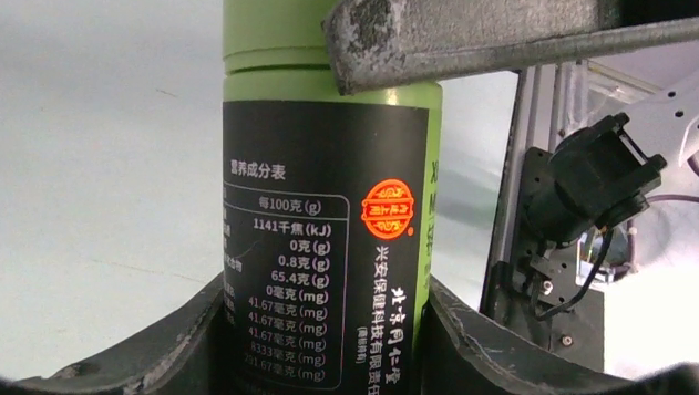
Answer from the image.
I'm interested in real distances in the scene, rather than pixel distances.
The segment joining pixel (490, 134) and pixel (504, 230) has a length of 13.8cm.
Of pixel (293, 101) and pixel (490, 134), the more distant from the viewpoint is pixel (490, 134).
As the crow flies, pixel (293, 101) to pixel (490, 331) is 6.0cm.
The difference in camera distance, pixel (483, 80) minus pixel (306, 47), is 55.5cm.
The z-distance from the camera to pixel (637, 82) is 71.1cm.
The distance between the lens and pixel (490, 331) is 9.4cm.
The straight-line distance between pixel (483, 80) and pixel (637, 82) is 25.0cm.
